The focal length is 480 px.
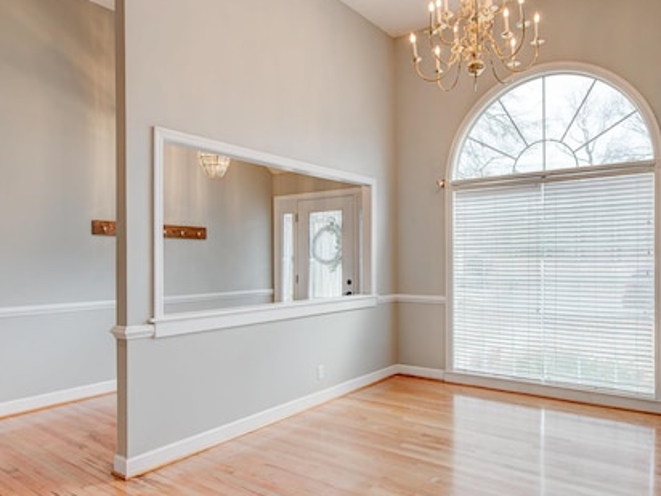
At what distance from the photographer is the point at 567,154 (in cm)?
417

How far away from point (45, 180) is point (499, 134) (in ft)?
13.9

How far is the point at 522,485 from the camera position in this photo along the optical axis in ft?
8.43

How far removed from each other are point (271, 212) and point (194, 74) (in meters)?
2.00

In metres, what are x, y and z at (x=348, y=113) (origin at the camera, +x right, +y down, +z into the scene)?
(0.21, -1.33, 4.87)

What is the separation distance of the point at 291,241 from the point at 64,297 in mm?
2190

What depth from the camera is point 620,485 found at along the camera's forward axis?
2.50 metres

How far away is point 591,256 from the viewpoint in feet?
13.1

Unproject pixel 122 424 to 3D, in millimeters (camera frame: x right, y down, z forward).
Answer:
(-1259, 1094, 3034)

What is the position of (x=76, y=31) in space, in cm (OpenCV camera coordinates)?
(-232, -200, 490)

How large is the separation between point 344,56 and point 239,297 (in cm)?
260

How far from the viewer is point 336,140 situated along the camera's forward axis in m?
4.69

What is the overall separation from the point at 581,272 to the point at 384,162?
236 cm

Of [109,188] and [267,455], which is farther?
[109,188]

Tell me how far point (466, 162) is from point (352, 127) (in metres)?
1.23

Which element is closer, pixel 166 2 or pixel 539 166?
pixel 166 2

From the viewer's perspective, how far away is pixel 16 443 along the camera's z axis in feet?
11.9

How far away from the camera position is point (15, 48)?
4522mm

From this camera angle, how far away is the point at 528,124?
445 cm

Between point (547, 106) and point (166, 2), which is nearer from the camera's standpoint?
point (166, 2)

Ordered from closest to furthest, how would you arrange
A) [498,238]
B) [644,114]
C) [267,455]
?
[267,455]
[644,114]
[498,238]

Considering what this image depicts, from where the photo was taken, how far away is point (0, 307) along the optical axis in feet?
14.1

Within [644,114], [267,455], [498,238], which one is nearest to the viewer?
[267,455]
